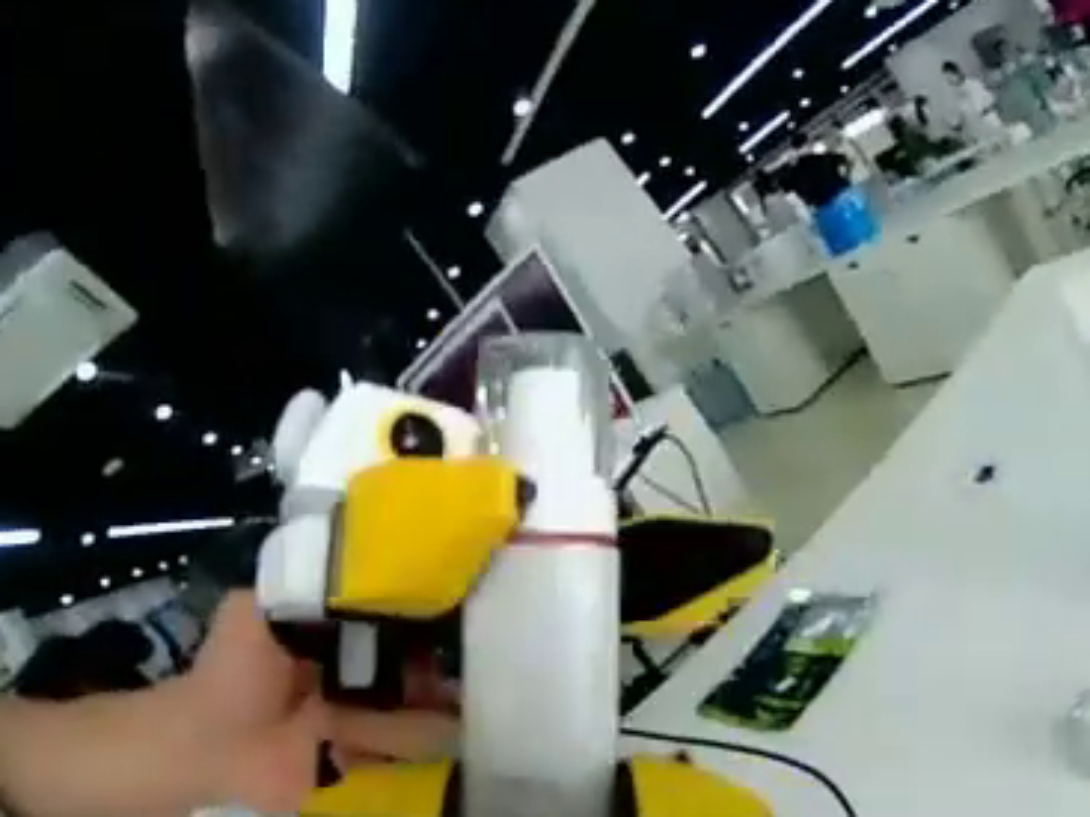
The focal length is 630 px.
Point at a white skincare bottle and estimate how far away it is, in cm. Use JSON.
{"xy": [545, 652], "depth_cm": 10.3}
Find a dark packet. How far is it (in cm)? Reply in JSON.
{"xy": [803, 658], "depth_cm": 44.8}
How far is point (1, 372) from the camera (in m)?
1.989
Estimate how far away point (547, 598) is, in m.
0.104
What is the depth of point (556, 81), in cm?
378.0
